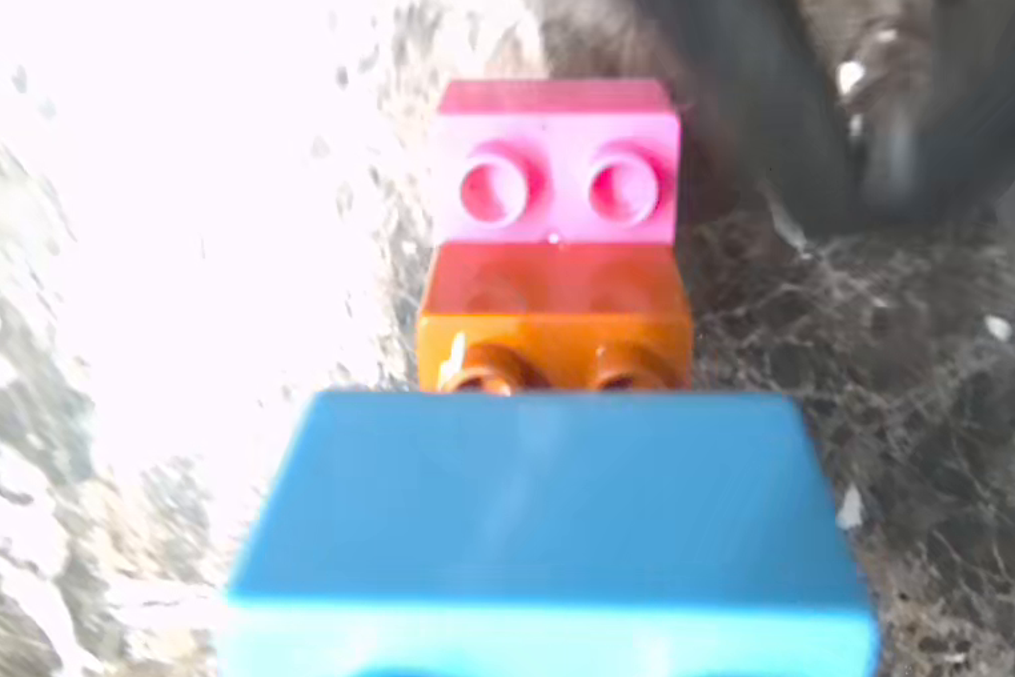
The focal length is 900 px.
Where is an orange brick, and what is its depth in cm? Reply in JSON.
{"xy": [542, 316], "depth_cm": 10.4}
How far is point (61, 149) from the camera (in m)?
0.158
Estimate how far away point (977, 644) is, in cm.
17.5
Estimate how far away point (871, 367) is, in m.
0.161
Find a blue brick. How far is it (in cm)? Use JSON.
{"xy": [552, 633], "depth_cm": 4.8}
